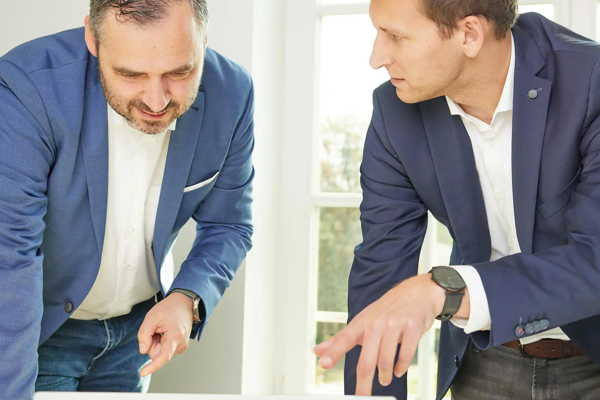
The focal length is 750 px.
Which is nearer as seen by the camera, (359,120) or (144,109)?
(144,109)

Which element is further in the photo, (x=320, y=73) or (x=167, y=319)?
(x=320, y=73)

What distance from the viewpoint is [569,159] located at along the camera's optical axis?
145 cm

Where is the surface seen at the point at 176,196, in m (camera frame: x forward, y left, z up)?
(1.73, 0.29, 0.01)

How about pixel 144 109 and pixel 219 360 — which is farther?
pixel 219 360

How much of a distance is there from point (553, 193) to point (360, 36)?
4.26 ft

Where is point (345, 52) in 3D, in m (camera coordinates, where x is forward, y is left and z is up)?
(2.61, -0.16, 0.52)

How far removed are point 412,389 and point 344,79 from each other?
1087 millimetres

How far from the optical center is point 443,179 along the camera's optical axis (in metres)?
1.56

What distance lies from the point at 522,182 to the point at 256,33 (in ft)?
3.71

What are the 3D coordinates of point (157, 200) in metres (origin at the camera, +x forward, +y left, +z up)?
(1.78, 0.34, 0.00)

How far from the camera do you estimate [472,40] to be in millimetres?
1516

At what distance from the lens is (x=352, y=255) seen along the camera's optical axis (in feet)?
8.43

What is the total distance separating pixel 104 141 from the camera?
1.62 metres

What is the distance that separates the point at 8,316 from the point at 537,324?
3.20ft

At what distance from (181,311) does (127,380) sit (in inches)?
16.4

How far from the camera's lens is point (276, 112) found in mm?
2539

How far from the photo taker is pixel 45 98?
5.10ft

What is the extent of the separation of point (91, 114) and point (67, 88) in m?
0.08

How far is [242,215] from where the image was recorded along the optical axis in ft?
6.26

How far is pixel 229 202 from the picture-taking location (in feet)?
6.14
